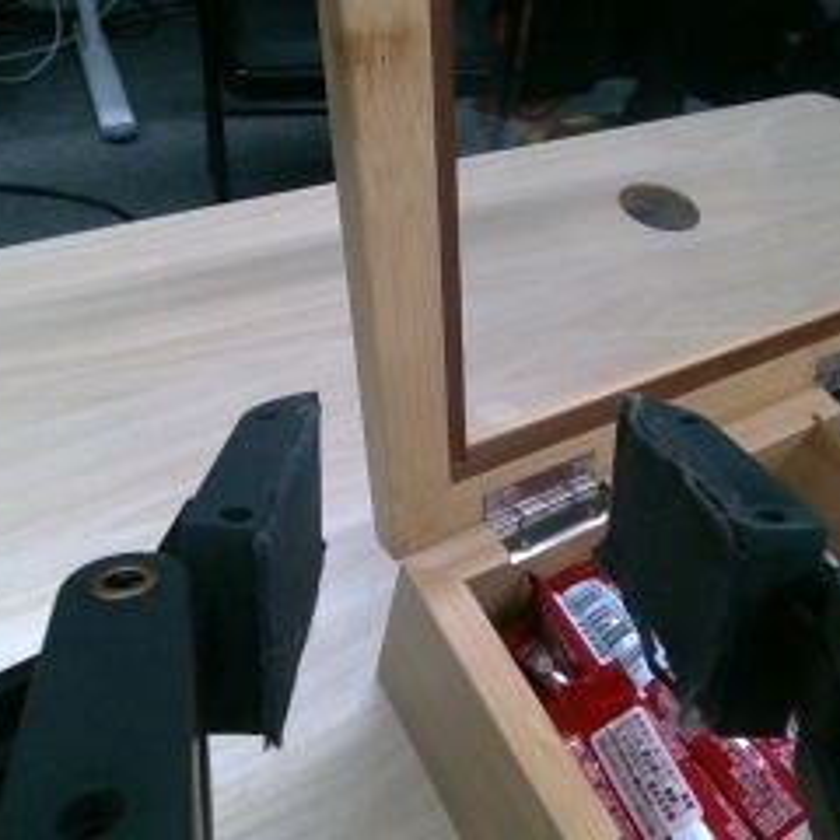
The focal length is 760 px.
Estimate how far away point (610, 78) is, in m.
0.17
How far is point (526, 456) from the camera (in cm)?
20.5
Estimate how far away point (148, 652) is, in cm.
6.1
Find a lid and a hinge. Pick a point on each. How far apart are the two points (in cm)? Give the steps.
Lid: at (558, 306), depth: about 19.7 cm
Hinge: at (547, 505), depth: about 21.1 cm
Offset across the image: about 5.3 cm
Depth offset = 21.1 - 19.7 = 1.4 cm
Straight-line distance = sqrt(offset across the image^2 + depth offset^2) = sqrt(5.3^2 + 1.4^2) = 5.5 cm
